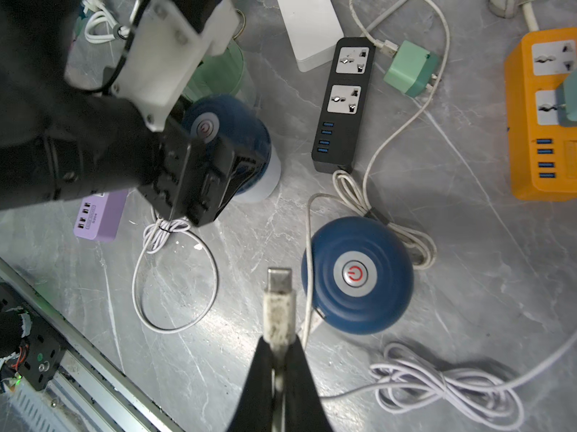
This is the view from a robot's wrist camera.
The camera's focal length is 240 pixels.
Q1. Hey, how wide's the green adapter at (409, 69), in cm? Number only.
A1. 4.8

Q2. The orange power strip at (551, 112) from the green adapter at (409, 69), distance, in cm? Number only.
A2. 13.4

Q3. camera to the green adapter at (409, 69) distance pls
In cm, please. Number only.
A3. 27.3

